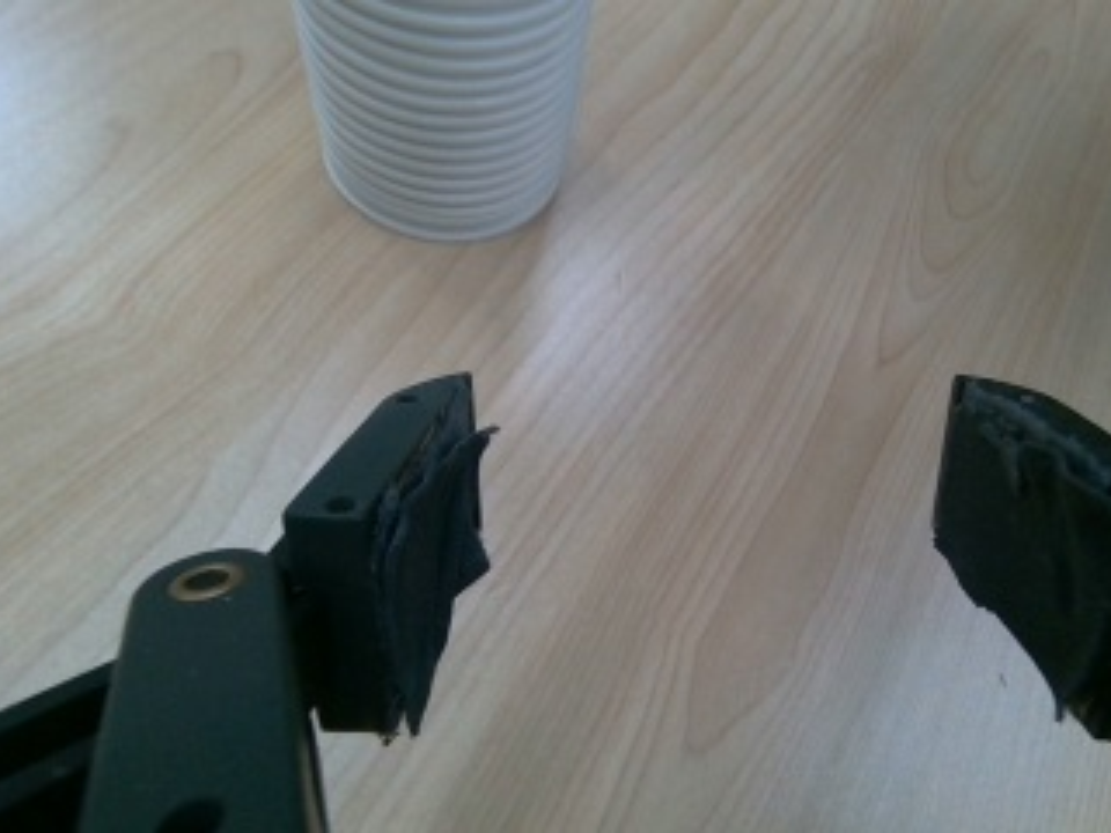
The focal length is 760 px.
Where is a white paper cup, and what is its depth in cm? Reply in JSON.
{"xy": [442, 78], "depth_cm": 17.0}
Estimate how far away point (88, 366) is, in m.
0.18
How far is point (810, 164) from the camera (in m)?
0.26
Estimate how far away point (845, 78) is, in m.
0.29
